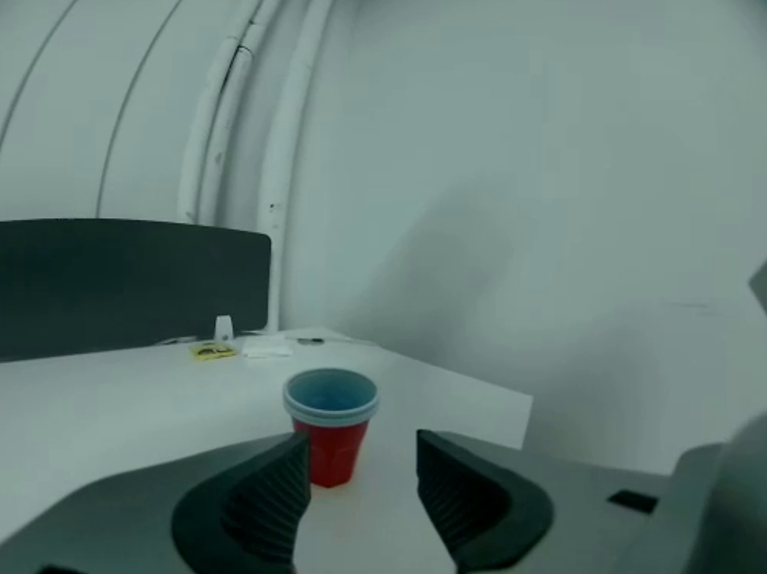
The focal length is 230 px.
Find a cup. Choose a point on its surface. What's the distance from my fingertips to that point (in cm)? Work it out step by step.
Where the fingertips would meet: at (385, 428), depth ≈ 11.0 cm
Cup: at (330, 405), depth ≈ 19.2 cm
Ahead = object depth - fingertip depth = 19.2 - 11.0 = 8.2 cm
Right of the fingertips ≈ -4.1 cm
Down from the fingertips ≈ 1.9 cm
Straight-line distance = √(ahead² + right² + down²) = √(8.2² + (-4.1)² + 1.9²) = 9.4 cm
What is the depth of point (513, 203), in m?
0.425
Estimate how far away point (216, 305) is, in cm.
46.6
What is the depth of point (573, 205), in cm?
35.0
